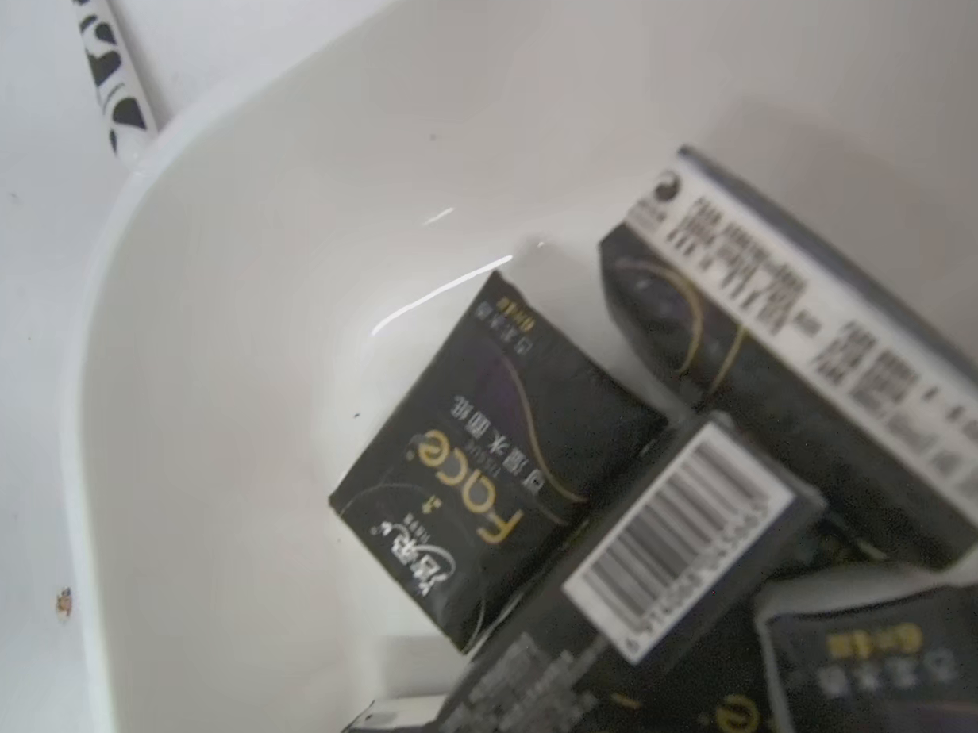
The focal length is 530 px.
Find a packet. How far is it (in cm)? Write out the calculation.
Pixel: (476, 477)
Opposite edges: (387, 570), (578, 349)
Span in pixels = sqrt((578 - 387)**2 + (570 - 349)**2) = 292 px
True span ~ 5.7 cm
Depth = focal length * true span / span in pixels = 530 * 5.7 / 292 = 10.3 cm
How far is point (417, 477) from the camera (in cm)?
11.0
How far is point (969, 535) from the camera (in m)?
0.071
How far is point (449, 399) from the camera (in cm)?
10.9
